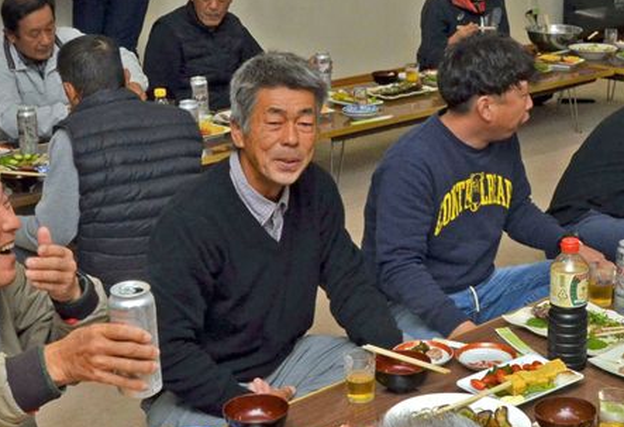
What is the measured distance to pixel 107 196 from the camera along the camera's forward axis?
437 centimetres

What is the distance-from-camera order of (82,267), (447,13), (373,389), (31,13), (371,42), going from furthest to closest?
1. (371,42)
2. (447,13)
3. (31,13)
4. (82,267)
5. (373,389)

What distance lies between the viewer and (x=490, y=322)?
345 centimetres

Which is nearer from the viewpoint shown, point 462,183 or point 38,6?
point 462,183

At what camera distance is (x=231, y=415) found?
2833mm

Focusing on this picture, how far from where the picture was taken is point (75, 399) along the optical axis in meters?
4.64

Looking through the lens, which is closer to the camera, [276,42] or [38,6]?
[38,6]

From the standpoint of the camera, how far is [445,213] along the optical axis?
407 centimetres

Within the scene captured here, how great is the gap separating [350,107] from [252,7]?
2.47m

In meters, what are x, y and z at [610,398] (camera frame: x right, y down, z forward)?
(0.68, 0.42, 2.80)

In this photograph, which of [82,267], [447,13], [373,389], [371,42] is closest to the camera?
[373,389]

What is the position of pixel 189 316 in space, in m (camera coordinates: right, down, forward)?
(-0.33, 0.28, 3.35)

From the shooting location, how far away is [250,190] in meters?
3.46

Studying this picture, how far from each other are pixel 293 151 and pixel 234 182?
19 centimetres

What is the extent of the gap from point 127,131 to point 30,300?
1224mm

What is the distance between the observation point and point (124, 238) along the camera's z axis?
14.5 feet

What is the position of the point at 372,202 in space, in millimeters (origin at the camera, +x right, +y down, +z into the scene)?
(199, -37, 4068)

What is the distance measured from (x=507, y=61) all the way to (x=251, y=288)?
1.15 meters

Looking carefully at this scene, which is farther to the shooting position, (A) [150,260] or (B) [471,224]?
(B) [471,224]

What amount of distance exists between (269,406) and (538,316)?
0.93 meters

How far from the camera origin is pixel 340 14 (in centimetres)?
908

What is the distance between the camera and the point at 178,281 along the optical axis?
3.34m

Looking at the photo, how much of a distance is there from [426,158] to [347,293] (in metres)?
0.58
